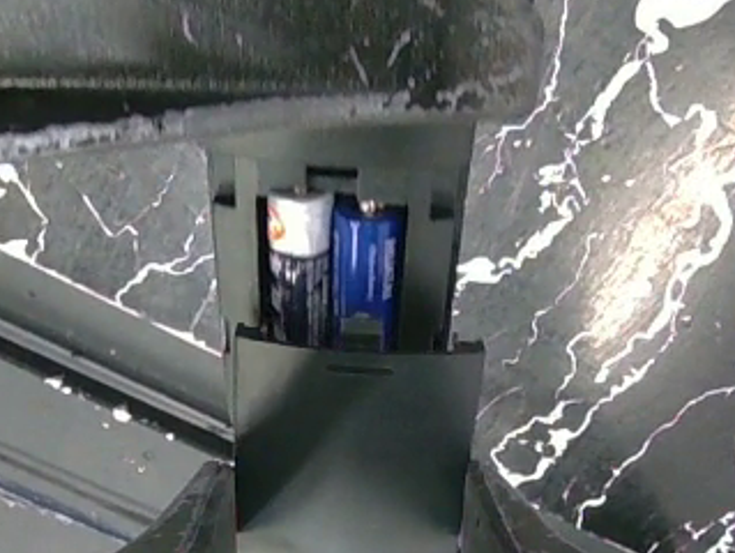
[request] What depth does the camera see the spot at (528, 24) at? Reply in plain English.
[reply] 106 millimetres or so.
[request] Need depth of the spot at (21, 399) from the camera. Reply in plain English.
[reply] I'd estimate 350 millimetres.
[request] The spot at (275, 275) or the spot at (3, 65): which one is nearer the camera? Reply in plain English.
[reply] The spot at (3, 65), I think.
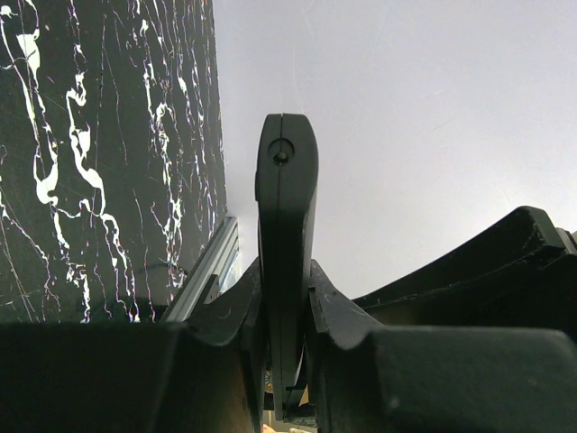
[request] What depth does the camera see the spot at (363, 108) at? Reply in plain English.
[reply] 662 millimetres or so.
[request] Need depth of the spot at (390, 77) from the camera. Reply in plain English.
[reply] I'd estimate 638 millimetres.
[request] The spot at (544, 135) or the spot at (316, 398): which one is nearer the camera? Reply in plain English.
[reply] The spot at (316, 398), I think.
